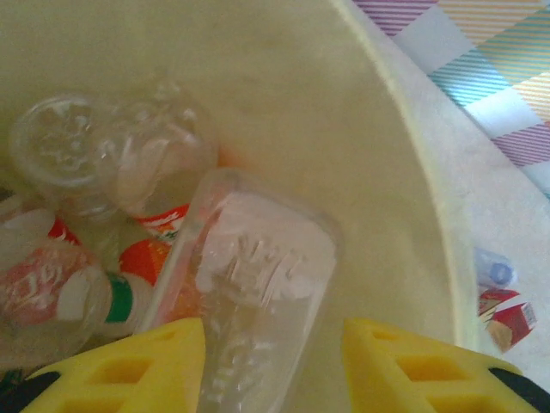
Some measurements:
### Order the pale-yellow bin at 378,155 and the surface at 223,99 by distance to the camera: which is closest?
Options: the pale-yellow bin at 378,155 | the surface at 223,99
the pale-yellow bin at 378,155

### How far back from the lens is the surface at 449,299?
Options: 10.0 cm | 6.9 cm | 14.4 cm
10.0 cm

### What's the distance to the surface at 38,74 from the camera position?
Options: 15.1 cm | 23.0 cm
15.1 cm

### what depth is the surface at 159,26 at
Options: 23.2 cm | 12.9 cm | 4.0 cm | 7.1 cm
12.9 cm

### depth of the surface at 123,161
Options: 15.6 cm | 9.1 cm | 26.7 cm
15.6 cm

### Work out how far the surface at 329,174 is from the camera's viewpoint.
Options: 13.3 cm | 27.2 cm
13.3 cm

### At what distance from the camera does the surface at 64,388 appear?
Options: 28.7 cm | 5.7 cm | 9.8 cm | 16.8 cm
5.7 cm

